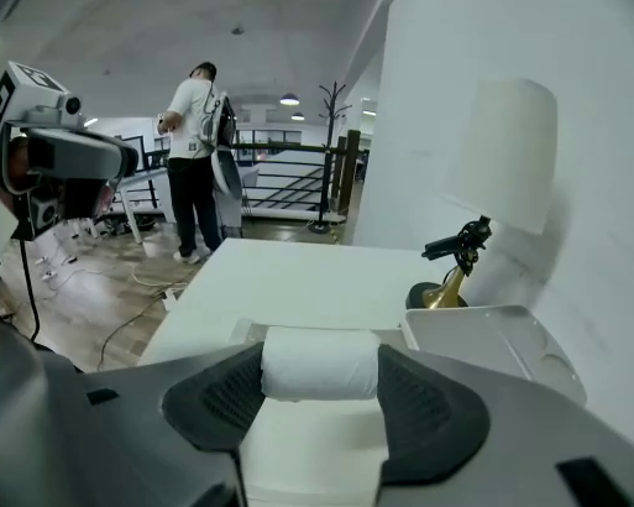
What's the camera's distance to the surface at <237, 354>, in cm?
Answer: 7.5
Find the small white roll and give the pixel. Don't guess: give "NOT_FOUND" if it isn't shown.
Answer: <320, 362>
How far away does the surface at <470, 250> sit from the point where this was shot, in cm?
Answer: 23.9
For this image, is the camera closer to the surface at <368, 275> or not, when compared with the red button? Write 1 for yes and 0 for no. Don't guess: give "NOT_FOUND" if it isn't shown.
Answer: NOT_FOUND
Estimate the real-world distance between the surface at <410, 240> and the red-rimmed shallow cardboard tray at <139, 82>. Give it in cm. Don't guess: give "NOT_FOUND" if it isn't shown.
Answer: NOT_FOUND
